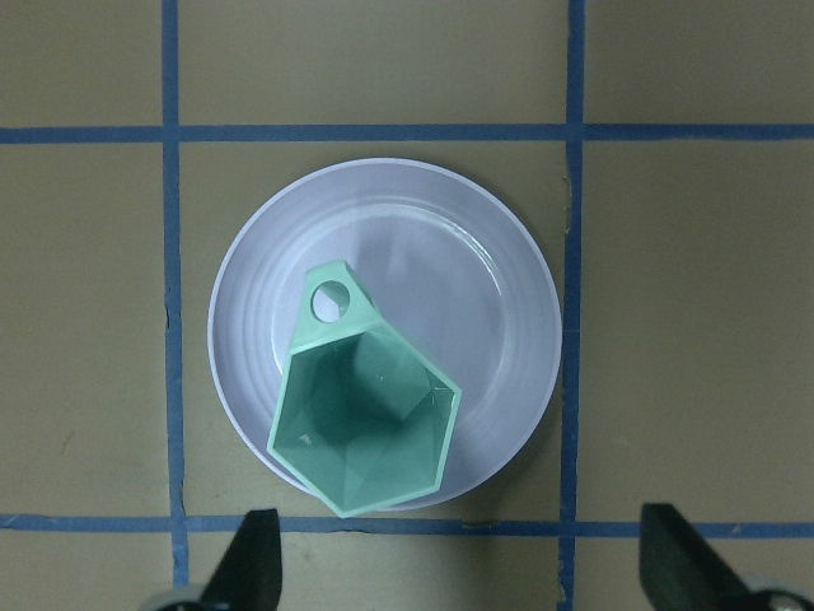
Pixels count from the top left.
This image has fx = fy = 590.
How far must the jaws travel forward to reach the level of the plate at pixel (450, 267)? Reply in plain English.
That'd be 19.6 cm.
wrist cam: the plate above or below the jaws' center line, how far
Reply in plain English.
You need 5.9 cm up.
